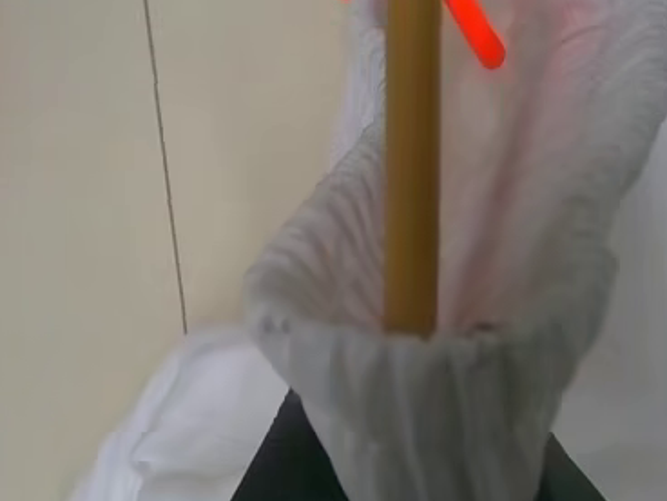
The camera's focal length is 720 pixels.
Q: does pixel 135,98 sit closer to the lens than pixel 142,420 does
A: No.
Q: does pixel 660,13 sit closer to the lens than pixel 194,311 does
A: Yes.
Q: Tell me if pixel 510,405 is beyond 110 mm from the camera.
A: No.
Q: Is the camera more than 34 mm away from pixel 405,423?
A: Yes.
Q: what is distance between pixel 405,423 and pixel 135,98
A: About 286 mm.
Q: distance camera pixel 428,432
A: It's 64 mm away.
